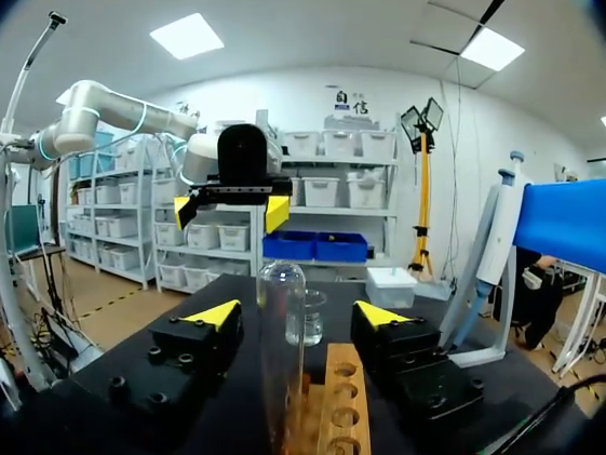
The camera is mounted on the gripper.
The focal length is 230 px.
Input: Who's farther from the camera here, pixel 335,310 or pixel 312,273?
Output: Pixel 312,273 is farther.
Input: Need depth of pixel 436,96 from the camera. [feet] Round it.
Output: Maybe 7 feet.
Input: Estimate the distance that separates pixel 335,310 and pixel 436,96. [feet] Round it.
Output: roughly 9 feet
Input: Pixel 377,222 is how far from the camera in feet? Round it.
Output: 7 feet from the camera.
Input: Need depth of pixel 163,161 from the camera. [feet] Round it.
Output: Somewhere near 6 feet.
